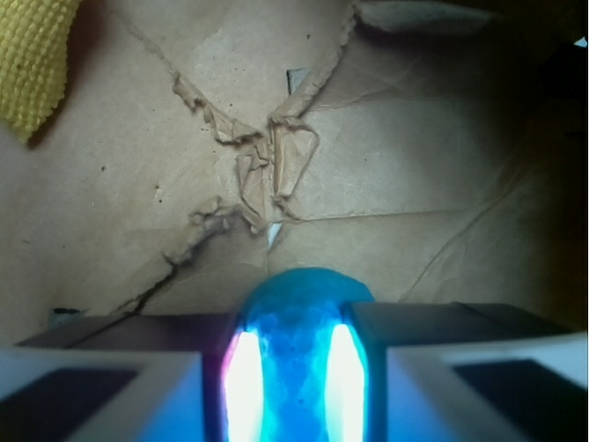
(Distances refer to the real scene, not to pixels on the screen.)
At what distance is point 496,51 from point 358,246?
67 mm

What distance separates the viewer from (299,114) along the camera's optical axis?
0.074 m

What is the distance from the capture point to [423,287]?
0.077 metres

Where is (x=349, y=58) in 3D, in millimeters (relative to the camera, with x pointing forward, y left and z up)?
(74, -17, 41)

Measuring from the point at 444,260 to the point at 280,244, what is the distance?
0.141 ft

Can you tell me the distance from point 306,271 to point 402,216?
2.9cm

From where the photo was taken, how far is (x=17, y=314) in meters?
0.068

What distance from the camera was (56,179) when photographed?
0.070 m

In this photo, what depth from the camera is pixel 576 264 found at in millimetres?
76

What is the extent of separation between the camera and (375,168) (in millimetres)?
77

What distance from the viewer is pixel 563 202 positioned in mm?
76

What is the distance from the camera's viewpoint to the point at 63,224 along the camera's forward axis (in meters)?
0.070

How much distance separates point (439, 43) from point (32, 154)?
4.09 inches

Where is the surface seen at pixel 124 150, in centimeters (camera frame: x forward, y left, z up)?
(7.2, 3.7, 1.8)

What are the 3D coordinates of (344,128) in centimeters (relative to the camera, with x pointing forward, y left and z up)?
(7.6, -1.6, 2.4)

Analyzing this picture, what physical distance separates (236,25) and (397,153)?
0.053 metres

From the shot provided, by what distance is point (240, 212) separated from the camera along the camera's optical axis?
2.90 inches

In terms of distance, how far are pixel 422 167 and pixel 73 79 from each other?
91mm
